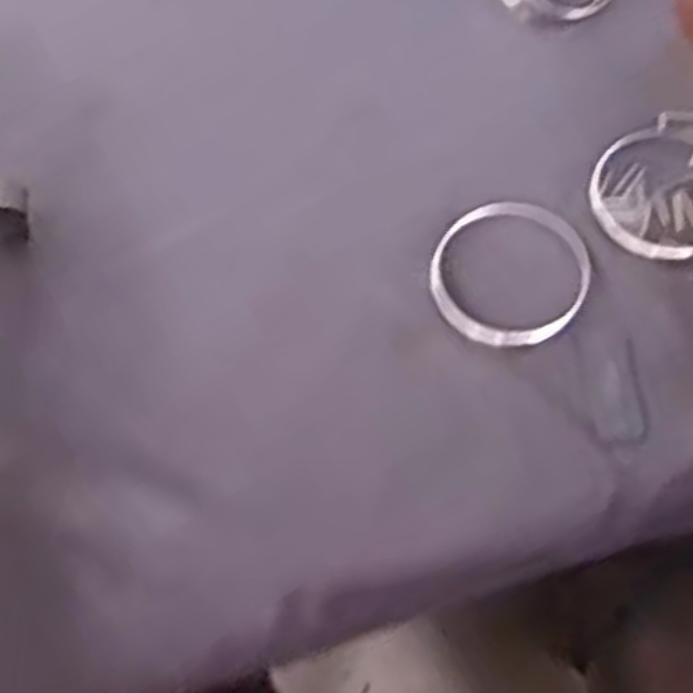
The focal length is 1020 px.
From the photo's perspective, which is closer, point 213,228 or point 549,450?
point 549,450

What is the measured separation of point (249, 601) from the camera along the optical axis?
1.374 ft

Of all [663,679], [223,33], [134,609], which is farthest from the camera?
[223,33]

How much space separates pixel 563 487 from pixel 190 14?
1.148 feet

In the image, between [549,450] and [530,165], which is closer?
[549,450]

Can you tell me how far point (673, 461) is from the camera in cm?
43.0

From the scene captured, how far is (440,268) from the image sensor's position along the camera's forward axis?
1.541ft

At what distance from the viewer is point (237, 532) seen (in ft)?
1.382

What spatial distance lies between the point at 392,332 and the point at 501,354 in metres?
0.050

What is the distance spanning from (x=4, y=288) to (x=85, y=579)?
145 mm

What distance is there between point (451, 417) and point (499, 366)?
0.101 ft

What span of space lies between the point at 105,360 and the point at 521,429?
19.0 centimetres

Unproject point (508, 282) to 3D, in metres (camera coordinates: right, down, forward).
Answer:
(0.074, -0.030, 0.464)

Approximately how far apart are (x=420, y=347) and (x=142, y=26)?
27.4cm

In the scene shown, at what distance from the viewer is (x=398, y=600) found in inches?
16.64

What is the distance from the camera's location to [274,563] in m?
0.420

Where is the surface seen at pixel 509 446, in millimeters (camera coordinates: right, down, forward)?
(70, 41, 439)

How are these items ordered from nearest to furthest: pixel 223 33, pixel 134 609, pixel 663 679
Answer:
pixel 134 609
pixel 663 679
pixel 223 33

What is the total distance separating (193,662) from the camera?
0.422 metres

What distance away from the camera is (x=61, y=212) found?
1.668ft

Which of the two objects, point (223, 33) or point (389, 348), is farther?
point (223, 33)

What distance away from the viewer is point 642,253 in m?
0.469

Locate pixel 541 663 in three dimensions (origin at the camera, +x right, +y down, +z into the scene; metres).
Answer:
(0.158, 0.252, 0.848)
